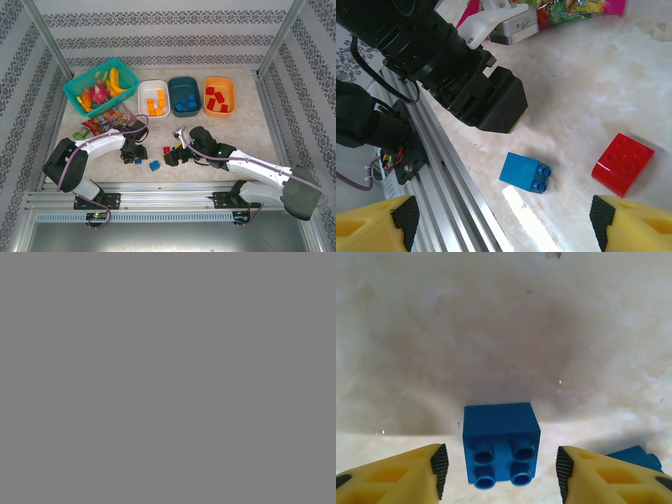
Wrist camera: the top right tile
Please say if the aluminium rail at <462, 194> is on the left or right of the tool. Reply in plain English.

Left, that's it.

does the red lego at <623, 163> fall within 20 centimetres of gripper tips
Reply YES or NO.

YES

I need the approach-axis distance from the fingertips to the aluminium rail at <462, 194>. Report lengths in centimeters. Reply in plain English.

About 15.1 centimetres.

